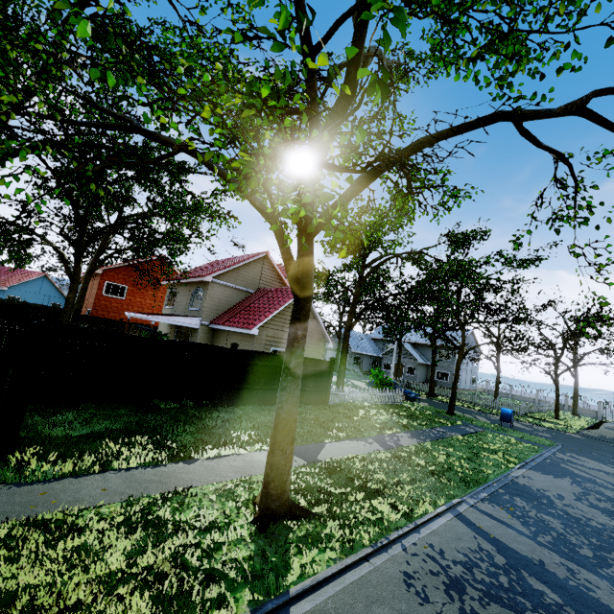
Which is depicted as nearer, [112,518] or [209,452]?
[112,518]

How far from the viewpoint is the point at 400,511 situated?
6516 millimetres

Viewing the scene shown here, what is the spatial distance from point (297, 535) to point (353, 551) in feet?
3.17

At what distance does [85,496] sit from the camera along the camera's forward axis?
5.11 metres

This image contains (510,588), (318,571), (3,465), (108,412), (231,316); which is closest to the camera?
(318,571)

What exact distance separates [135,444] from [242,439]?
288 cm

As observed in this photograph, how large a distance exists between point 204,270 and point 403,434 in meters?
18.0

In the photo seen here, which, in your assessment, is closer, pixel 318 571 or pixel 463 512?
pixel 318 571

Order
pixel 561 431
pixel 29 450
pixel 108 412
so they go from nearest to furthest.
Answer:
pixel 29 450, pixel 108 412, pixel 561 431

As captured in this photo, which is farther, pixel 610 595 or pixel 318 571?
pixel 610 595

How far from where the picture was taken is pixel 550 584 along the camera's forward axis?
200 inches

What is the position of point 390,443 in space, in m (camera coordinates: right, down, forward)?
(3.14, 5.11, 11.48)

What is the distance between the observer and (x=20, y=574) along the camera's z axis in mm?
3373

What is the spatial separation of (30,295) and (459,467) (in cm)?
5703

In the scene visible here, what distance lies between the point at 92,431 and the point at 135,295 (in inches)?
1125

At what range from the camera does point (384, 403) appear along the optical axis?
20000 millimetres

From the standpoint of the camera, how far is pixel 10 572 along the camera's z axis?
3.36 meters

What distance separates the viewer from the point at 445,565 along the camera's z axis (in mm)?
5113

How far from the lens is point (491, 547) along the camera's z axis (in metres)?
5.89

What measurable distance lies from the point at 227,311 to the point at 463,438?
628 inches

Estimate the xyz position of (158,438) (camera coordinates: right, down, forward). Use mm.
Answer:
(-3736, 3325, 7738)

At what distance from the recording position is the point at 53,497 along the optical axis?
194 inches

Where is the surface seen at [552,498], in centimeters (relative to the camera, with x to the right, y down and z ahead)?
(721, 563, 903)
